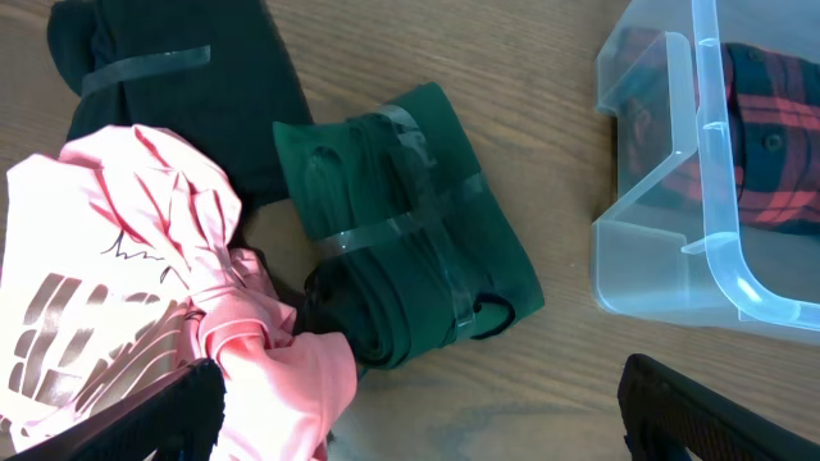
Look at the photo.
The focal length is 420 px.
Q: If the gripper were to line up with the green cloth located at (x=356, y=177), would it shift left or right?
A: Left!
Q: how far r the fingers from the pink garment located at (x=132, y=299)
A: Close to 19.6 cm.
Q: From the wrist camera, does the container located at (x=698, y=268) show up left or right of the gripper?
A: right
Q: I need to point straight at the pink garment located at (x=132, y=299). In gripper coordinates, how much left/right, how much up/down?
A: Go 15.0 cm to the left and 5.8 cm down.
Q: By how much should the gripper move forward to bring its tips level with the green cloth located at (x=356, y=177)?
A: Around 16.3 cm to go.
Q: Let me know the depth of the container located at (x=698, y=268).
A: Estimated at 19.1 cm.
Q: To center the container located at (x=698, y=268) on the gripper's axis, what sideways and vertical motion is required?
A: To line the gripper up with the container located at (x=698, y=268) in its own frame, it should move 13.3 cm to the right and 2.8 cm down.
